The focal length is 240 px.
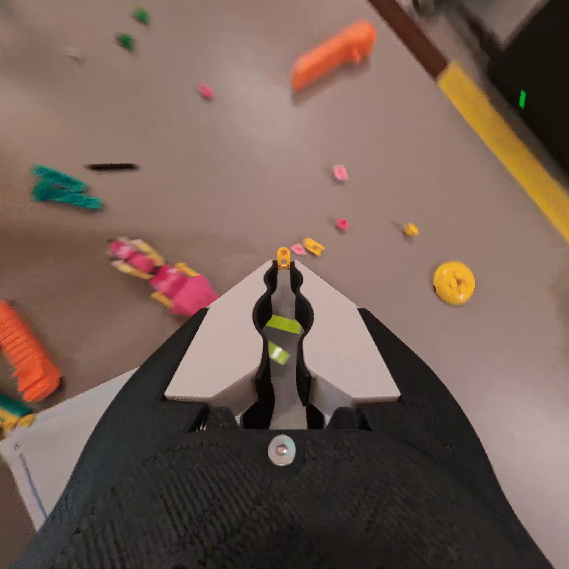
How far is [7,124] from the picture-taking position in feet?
0.562

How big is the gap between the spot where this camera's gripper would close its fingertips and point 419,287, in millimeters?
108

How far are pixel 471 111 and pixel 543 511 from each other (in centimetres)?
30.7

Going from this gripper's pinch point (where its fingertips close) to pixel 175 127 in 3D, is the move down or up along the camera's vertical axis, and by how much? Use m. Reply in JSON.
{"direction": "up", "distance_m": 0.104}

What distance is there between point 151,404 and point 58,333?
15.8 cm

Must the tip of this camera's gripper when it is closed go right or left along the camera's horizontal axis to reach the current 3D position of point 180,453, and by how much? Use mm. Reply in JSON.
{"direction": "left", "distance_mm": 21}

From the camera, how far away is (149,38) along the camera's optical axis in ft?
0.592

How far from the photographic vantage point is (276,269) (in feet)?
0.418

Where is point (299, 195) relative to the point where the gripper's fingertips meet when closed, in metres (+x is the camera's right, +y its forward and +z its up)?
(0.012, 0.027, 0.054)

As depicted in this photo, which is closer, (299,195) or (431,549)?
(431,549)

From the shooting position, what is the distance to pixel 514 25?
196mm

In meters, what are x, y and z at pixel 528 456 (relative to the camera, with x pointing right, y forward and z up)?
(0.181, 0.177, -0.127)

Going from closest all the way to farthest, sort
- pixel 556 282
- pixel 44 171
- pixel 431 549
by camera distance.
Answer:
pixel 431 549 < pixel 44 171 < pixel 556 282

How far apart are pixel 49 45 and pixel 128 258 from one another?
18.1 centimetres

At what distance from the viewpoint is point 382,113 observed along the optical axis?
18.7 centimetres

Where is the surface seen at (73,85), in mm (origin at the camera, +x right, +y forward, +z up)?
(-155, 175, 146)

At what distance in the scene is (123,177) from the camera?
17.4cm

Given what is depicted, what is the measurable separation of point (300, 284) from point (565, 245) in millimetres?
230

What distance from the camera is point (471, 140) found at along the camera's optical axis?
190 millimetres

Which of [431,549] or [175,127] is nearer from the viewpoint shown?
[431,549]

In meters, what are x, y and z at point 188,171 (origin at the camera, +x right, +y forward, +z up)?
(-0.071, 0.177, 0.084)

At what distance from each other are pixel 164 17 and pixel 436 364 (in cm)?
33.3

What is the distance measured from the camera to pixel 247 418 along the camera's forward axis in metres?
0.168

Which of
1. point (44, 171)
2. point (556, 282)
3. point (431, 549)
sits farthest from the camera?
point (556, 282)

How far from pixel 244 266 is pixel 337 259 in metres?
0.069

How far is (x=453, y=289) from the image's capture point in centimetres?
17.7
